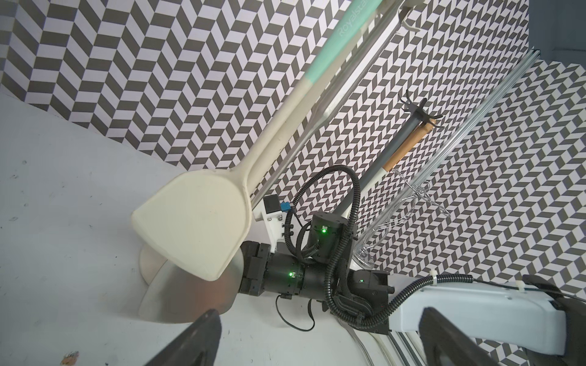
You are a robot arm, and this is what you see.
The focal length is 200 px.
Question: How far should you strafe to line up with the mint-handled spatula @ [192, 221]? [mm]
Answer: left: 116 mm

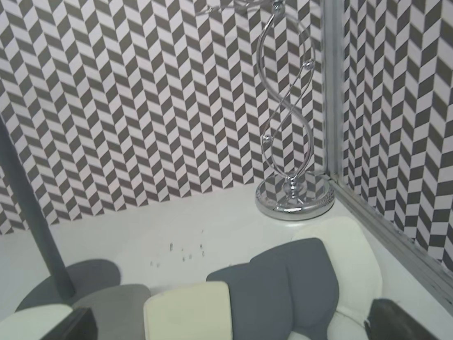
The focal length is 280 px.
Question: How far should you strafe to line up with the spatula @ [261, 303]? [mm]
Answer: right: 50 mm

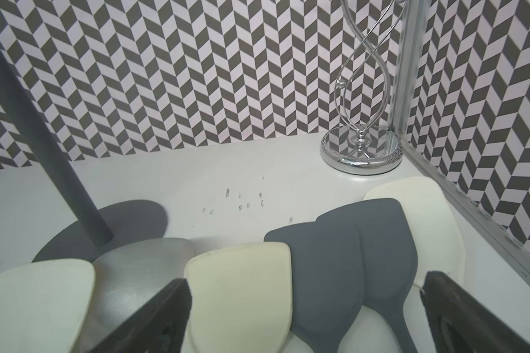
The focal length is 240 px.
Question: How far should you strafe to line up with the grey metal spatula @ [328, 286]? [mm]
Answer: right: 32 mm

